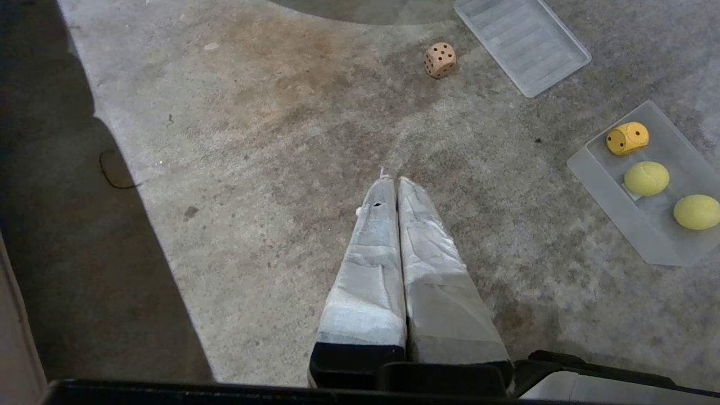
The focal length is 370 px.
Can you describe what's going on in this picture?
A gripper with two pale, wrapped fingers points out over a stained grey surface. To the right, a translucent container holds a yellow die and two pale yellow-green, rounded objects, and another translucent tray lies near the top. A tan die with dark pips sits by itself on the surface.

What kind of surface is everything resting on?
It's a rough, stained grey surface that looks like concrete.

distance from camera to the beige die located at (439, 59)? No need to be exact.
72 centimeters

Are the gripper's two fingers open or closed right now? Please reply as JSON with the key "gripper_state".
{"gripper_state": "closed"}

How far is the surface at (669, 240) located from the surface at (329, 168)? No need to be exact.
67 centimeters

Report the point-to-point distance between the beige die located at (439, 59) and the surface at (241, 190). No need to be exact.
46 centimeters

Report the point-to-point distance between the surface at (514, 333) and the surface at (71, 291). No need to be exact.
77 centimeters

